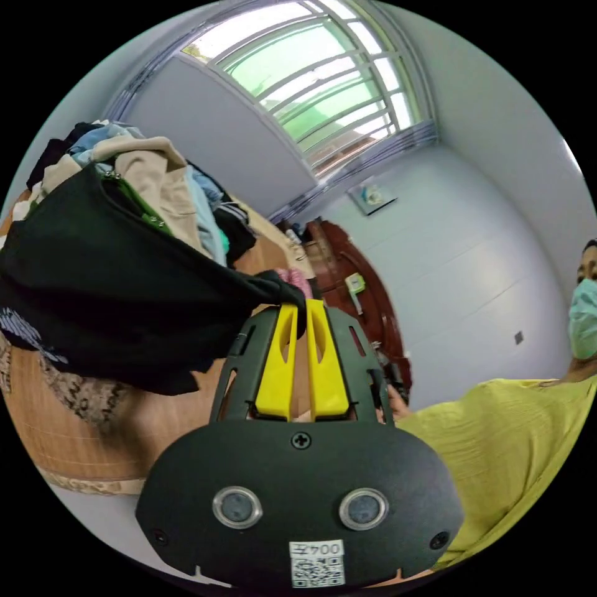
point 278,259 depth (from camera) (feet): 4.5
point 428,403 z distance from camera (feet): 4.0
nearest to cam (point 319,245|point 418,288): point 418,288
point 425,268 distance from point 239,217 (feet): 5.6
